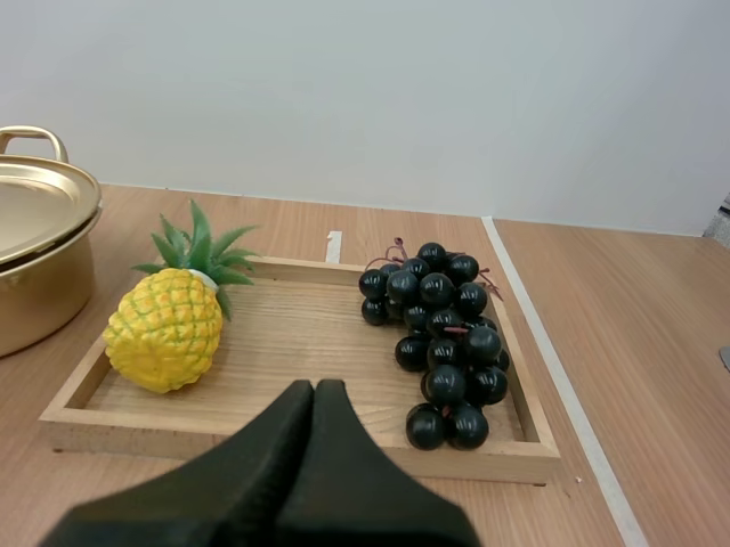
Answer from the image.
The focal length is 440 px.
Need depth of the point at <670, 407> from the camera. No need to be exact.
Answer: 29 cm
So is the point at <277, 199> further from the camera than 100 cm, would you say?
Answer: no
Please tell me the depth of the pineapple @ <169, 323> as seen from the camera. No need to be exact.
Answer: 22 cm
